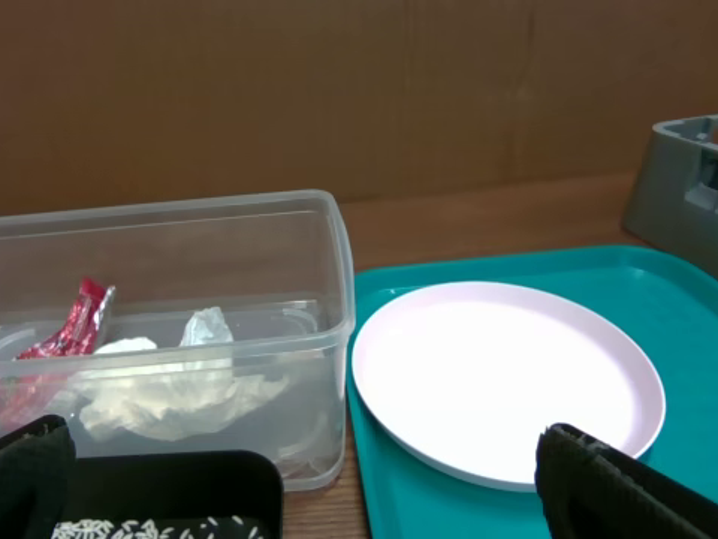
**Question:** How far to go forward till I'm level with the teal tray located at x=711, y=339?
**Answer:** 8.7 inches

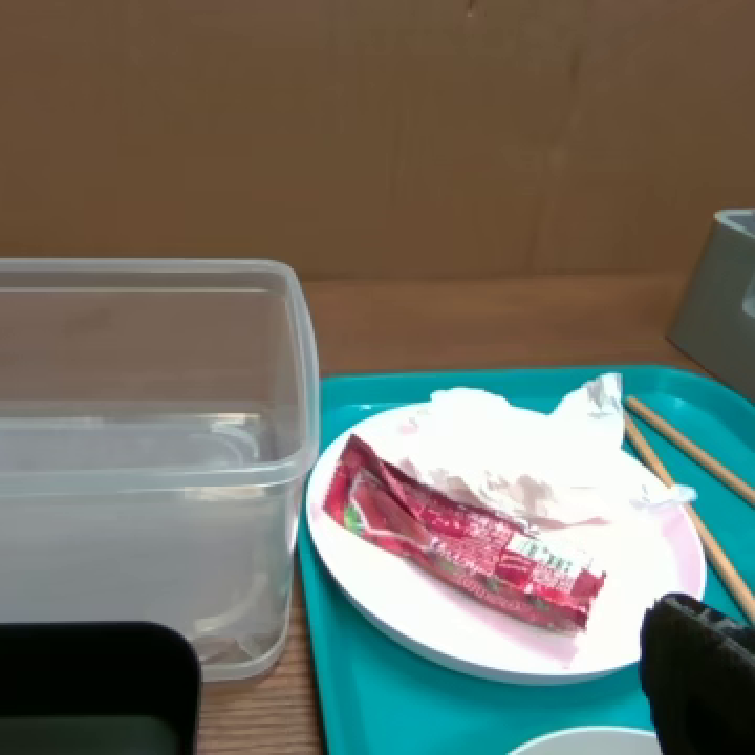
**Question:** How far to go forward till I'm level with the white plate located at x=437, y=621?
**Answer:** 5.8 inches

